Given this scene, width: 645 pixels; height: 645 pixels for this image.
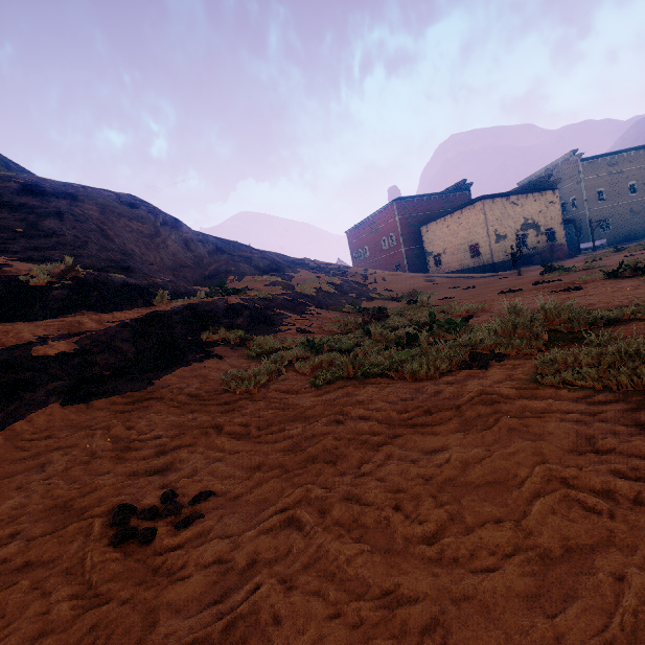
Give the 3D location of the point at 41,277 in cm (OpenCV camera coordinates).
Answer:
(-688, -110, 830)

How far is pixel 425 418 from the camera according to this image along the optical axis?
2.81 metres

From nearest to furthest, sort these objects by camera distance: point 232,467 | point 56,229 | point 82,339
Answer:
point 232,467 < point 82,339 < point 56,229

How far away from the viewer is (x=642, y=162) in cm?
4163

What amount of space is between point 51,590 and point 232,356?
5166 millimetres

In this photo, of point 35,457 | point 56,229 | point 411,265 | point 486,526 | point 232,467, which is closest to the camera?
point 486,526

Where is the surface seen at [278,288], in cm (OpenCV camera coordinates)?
(-203, -160, 1559)

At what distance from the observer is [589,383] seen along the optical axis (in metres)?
2.71

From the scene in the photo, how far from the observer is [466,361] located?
401 cm

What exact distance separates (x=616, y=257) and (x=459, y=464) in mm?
21488

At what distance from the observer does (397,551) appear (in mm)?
1529

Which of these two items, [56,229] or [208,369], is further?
[56,229]

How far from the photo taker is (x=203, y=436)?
11.3 feet

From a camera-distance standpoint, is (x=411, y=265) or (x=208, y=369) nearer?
(x=208, y=369)

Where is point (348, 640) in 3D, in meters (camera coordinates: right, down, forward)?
(0.09, 1.11, 1.17)

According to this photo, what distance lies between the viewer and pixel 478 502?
67.7 inches

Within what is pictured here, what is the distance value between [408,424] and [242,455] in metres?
1.44

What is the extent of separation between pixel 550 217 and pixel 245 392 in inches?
1585

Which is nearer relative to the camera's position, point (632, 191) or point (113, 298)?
point (113, 298)

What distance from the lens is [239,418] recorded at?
381 centimetres

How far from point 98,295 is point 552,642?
1035 centimetres

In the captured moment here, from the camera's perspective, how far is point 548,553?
4.40ft

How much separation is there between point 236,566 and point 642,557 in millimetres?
1698
